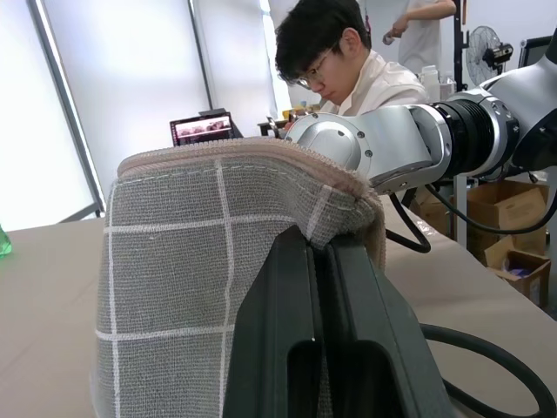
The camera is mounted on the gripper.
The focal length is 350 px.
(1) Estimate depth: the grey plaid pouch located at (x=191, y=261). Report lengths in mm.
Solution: I'd estimate 106 mm.
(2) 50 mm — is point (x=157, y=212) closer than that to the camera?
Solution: no
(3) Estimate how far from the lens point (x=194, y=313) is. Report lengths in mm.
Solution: It's about 106 mm away.
